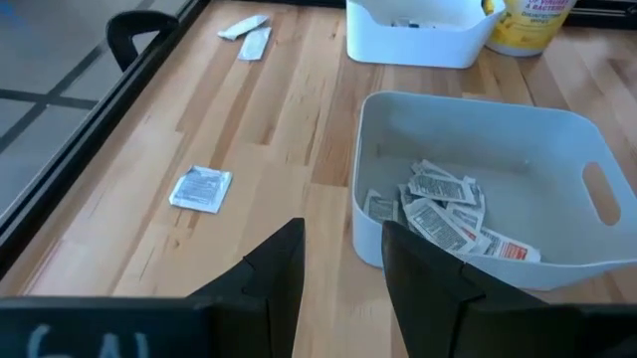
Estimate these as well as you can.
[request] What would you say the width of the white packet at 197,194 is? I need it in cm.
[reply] 5.2
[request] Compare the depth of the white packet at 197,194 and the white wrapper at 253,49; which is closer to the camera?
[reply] white packet
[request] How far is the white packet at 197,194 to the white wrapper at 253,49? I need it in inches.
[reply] 10.3
